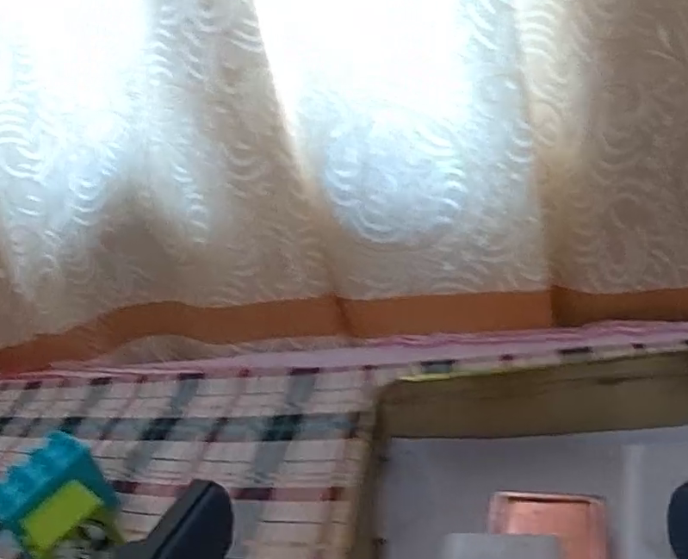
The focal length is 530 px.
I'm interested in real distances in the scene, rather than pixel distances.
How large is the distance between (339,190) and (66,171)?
224mm

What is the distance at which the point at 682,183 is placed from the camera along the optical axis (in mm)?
277

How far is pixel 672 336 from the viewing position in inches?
11.40

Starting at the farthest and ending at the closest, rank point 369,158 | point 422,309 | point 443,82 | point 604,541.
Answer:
point 422,309, point 369,158, point 443,82, point 604,541

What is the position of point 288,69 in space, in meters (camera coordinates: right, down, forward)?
(-0.037, -0.126, 0.301)

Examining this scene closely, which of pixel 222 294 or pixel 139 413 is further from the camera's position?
pixel 222 294

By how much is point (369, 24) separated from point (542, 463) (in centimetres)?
24.6

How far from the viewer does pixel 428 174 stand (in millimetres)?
303

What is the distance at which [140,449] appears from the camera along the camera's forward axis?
29.3cm

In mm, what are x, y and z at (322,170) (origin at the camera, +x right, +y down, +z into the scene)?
(-15, -68, 324)

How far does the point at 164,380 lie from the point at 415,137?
23.6cm

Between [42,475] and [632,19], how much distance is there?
15.65 inches

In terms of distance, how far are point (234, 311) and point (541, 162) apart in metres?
0.232

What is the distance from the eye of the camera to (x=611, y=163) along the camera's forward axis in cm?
28.6

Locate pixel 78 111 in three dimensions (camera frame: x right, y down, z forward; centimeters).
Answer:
(-21.1, -13.2, 36.1)

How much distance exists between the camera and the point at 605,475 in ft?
0.643

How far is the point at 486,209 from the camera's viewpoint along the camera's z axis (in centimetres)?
30.7

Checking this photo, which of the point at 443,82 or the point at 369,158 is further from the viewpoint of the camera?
the point at 369,158

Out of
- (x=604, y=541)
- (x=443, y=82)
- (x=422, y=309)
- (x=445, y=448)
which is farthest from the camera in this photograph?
(x=422, y=309)

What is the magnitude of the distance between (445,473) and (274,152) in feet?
0.690

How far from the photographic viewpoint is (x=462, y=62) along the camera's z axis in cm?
26.9

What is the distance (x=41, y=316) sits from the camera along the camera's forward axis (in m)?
0.396
